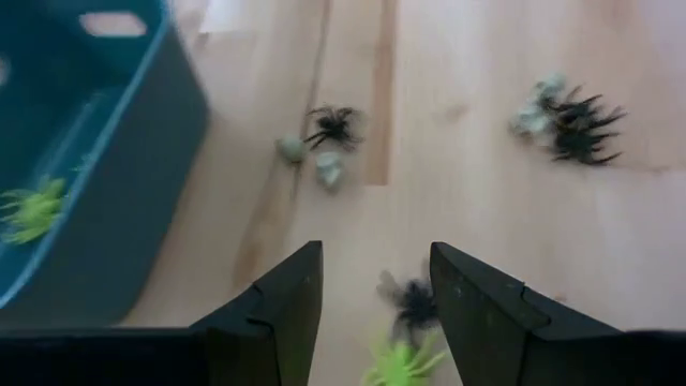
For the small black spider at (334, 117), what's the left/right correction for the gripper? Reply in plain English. Probably 1.6 centimetres left.
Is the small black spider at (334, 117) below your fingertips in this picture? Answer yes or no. No.
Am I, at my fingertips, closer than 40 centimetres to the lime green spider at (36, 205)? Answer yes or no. yes
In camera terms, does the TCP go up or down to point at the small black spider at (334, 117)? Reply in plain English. The gripper should go up.
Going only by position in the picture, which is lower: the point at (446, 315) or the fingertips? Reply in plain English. In the picture, the point at (446, 315) appears lower than the fingertips.
